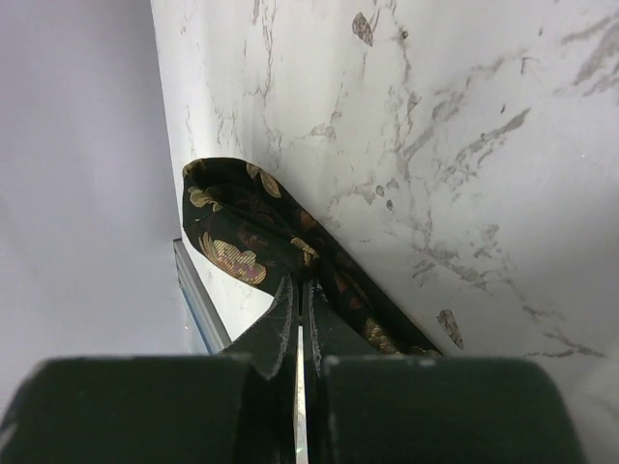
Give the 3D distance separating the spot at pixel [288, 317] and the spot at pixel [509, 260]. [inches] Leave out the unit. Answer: 2.2
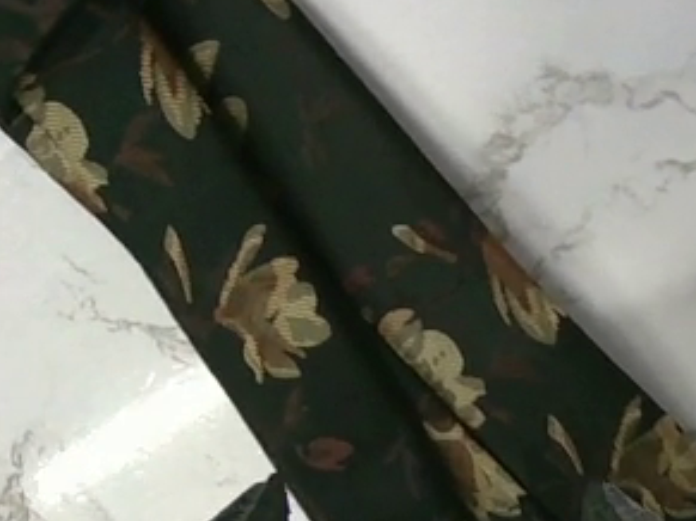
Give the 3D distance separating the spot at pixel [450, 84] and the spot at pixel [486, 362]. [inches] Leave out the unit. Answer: 2.2
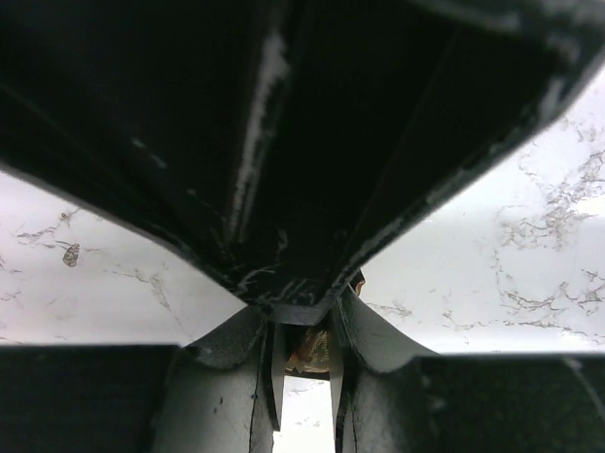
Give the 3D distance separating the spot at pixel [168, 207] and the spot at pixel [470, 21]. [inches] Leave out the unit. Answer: 1.9
